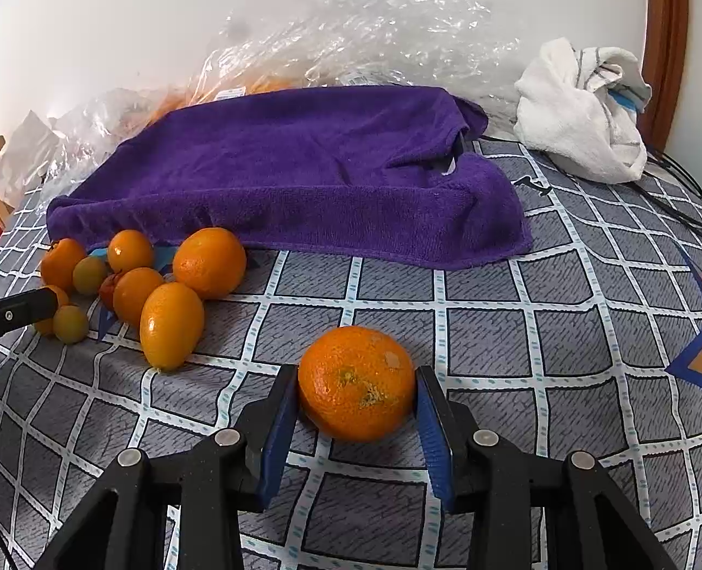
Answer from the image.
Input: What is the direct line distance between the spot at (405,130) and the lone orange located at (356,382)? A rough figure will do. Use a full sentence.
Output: The estimated distance from the lone orange located at (356,382) to the spot at (405,130) is 25 cm.
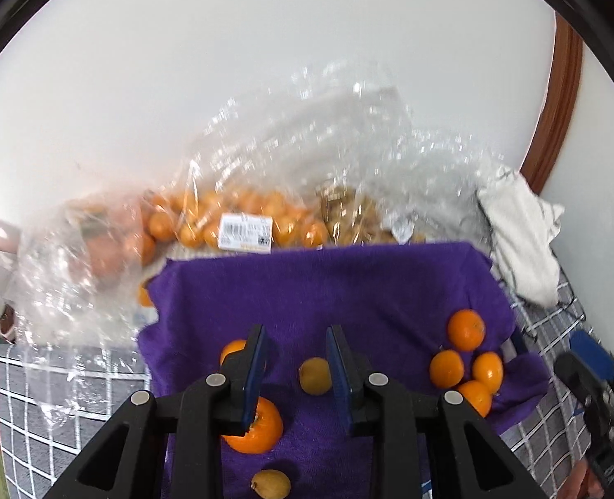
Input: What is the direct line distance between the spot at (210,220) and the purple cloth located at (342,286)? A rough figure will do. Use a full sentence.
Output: The estimated distance from the purple cloth located at (342,286) to the spot at (210,220) is 15 cm.
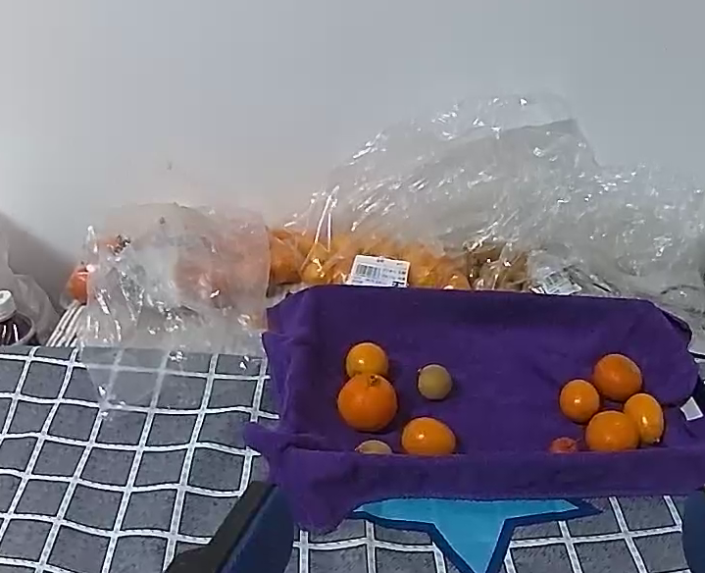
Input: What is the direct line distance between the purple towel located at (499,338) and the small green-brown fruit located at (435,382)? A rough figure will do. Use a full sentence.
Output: The estimated distance from the small green-brown fruit located at (435,382) to the purple towel located at (499,338) is 11 cm.
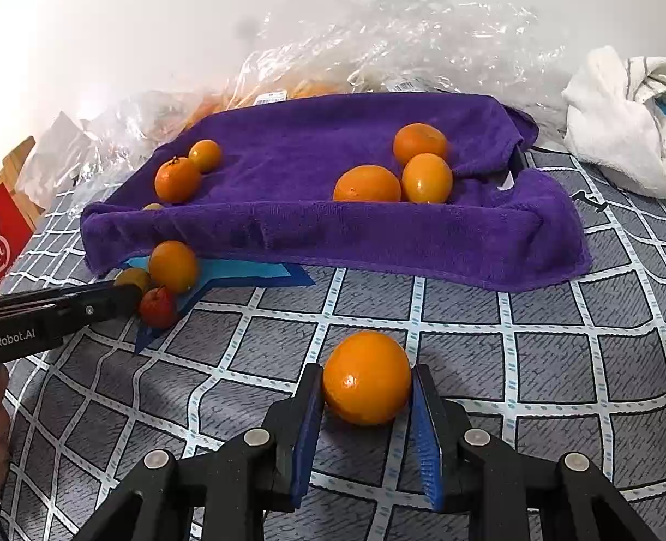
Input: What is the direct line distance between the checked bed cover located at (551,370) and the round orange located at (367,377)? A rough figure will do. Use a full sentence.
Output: The estimated distance from the round orange located at (367,377) to the checked bed cover located at (551,370) is 8 cm.
